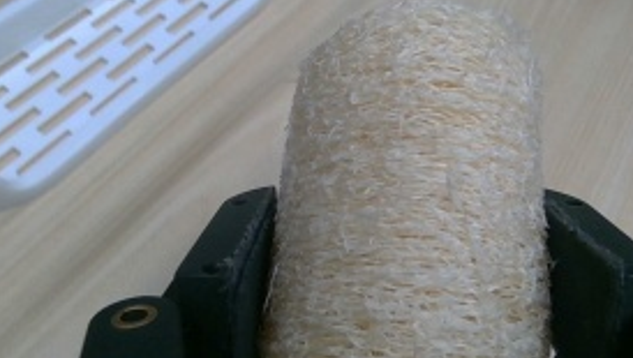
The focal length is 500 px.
Would pixel (576, 169) be more than 420 millimetres from the camera in this shot?
no

Where in the image can you see the beige loofah roll?
(410, 220)

From the viewpoint of this shot, is pixel (176, 142) under 130 millimetres away?
no

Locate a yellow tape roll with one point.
not in frame

